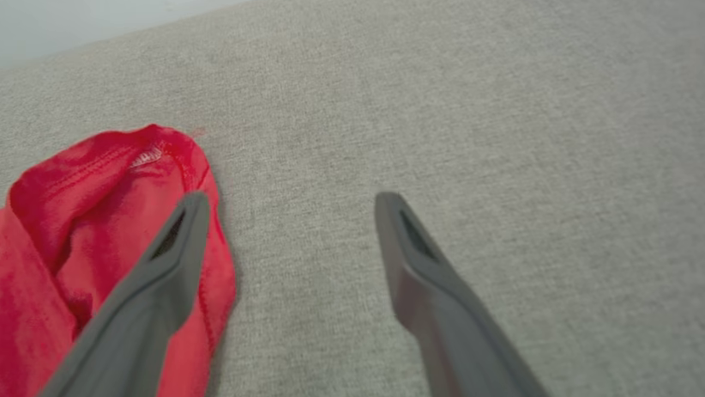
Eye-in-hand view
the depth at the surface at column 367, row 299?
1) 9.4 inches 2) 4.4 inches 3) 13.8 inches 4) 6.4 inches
4)
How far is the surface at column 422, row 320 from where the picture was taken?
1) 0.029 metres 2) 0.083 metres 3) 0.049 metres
2)
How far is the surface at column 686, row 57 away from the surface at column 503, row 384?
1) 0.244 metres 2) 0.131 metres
1)
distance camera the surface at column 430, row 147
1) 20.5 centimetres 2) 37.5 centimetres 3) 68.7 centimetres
1)
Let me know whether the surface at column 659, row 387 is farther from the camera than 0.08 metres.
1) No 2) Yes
2)
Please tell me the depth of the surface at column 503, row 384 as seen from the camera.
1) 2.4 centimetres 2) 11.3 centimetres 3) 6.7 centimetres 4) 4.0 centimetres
3)
